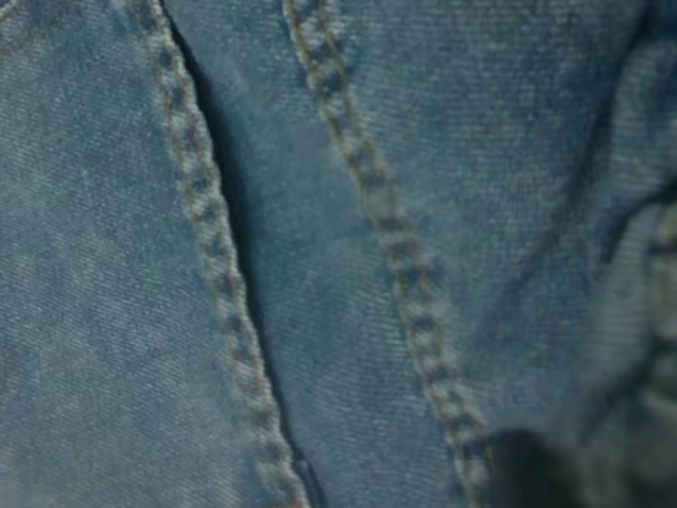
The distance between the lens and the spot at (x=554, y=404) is 15.1 cm.
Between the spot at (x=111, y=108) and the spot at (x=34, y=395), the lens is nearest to the spot at (x=111, y=108).
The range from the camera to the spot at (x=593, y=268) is 14.4 cm.
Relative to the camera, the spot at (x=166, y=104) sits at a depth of 19.4 cm.
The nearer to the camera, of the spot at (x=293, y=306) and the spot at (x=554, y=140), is the spot at (x=554, y=140).
